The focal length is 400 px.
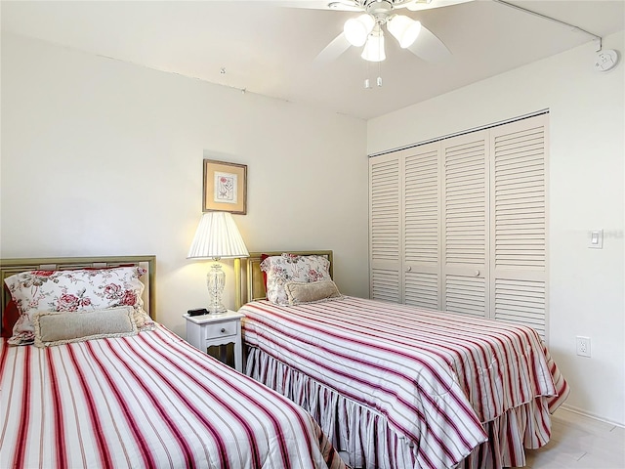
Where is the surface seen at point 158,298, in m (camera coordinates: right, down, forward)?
(-1.12, 0.47, 2.90)

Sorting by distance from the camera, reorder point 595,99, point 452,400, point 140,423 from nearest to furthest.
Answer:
1. point 140,423
2. point 452,400
3. point 595,99

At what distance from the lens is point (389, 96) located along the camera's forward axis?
3504 mm

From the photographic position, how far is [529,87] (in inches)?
115

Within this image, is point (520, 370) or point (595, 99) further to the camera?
point (595, 99)

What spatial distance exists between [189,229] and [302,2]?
185 cm

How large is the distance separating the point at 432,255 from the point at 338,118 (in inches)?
63.5

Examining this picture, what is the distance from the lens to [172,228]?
2975 mm

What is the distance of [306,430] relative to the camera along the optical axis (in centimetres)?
121

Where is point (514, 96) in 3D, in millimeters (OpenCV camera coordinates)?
(1516, -1038, 2998)

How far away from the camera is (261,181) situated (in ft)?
11.3

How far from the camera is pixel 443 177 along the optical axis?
3506mm

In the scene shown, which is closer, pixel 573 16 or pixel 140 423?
pixel 140 423

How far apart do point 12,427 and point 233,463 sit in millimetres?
655

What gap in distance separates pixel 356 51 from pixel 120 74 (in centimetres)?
163

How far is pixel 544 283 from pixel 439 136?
1493 mm

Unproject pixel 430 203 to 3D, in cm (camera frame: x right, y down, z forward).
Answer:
(107, -28, 363)

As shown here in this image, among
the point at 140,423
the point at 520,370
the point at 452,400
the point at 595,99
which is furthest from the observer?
the point at 595,99

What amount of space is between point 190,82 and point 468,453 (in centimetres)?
296

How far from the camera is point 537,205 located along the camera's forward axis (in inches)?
113

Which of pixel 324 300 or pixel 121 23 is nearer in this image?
pixel 121 23

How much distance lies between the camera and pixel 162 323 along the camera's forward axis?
2.92m

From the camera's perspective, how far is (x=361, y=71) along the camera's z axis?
2979mm
